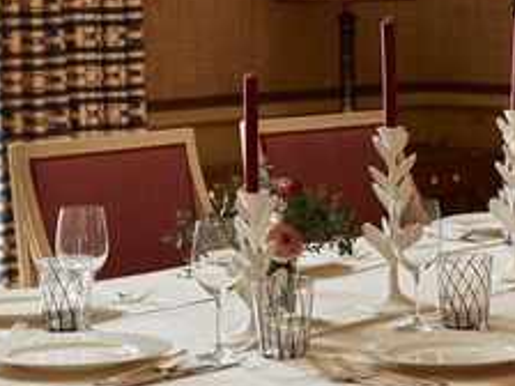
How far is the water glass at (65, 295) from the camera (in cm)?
343.2
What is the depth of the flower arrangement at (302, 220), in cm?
323.8
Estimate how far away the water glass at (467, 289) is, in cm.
343.0
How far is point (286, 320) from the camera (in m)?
3.180
